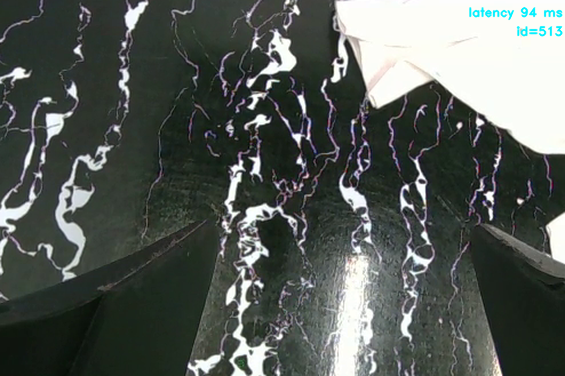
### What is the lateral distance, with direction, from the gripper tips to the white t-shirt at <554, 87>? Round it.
19 cm to the right

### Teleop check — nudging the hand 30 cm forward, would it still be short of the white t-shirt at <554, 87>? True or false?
false

